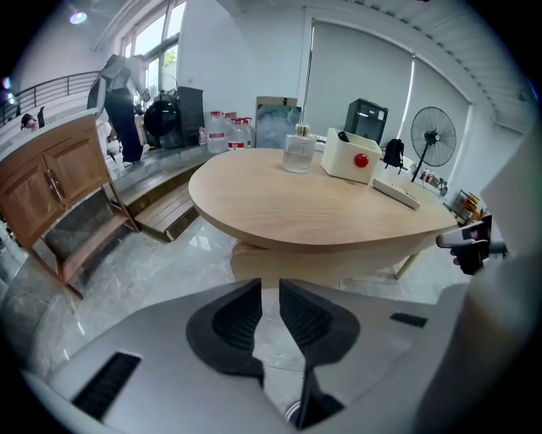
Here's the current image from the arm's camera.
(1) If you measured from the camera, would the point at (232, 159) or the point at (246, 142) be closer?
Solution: The point at (232, 159), I think.
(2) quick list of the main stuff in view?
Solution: round-edged wooden table, clear bottle, white box with red round part, fan, wooden cabinet, water jugs, steps, window blinds, person, gripper jaws
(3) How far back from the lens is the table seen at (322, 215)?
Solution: Roughly 0.151 m.
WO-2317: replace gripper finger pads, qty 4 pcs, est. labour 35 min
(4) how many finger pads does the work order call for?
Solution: The work order calls for 4 pcs.
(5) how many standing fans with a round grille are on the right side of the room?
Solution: one
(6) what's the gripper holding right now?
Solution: nothing, jaws are empty
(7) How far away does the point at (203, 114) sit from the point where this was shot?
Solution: Depth: 1.606 m.
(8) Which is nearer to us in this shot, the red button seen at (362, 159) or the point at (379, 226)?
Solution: The point at (379, 226), I think.
